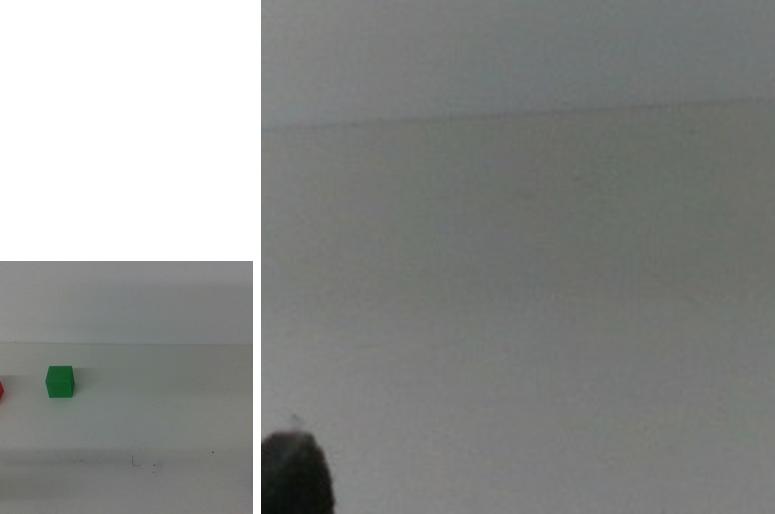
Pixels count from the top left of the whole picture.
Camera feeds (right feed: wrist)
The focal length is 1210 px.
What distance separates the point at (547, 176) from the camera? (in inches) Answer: 23 in
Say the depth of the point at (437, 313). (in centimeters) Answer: 48 cm
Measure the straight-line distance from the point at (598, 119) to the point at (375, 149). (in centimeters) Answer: 12 cm
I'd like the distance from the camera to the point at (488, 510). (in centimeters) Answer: 38 cm
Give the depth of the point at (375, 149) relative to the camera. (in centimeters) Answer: 62 cm
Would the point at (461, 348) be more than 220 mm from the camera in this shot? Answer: yes
